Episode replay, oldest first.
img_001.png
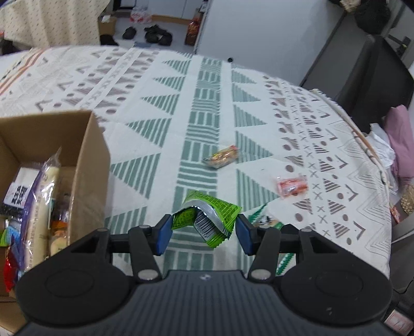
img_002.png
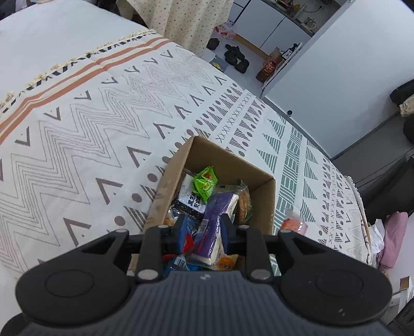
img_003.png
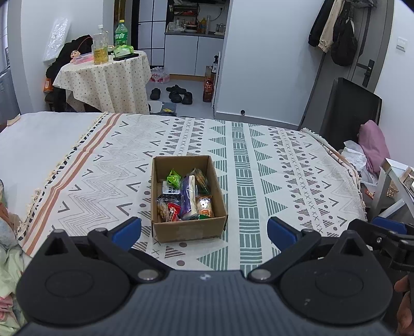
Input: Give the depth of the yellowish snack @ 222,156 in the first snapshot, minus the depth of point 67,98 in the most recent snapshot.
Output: -77.4 centimetres
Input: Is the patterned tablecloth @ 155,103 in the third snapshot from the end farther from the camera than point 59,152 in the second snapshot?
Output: yep
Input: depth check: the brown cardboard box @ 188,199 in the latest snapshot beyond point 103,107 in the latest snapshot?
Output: nope
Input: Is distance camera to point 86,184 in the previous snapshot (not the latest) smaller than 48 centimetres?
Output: yep
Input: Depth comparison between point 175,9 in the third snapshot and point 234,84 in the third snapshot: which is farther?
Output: point 175,9 in the third snapshot
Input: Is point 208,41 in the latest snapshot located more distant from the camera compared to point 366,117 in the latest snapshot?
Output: yep
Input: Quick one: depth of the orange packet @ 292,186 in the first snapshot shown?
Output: 28.5 centimetres
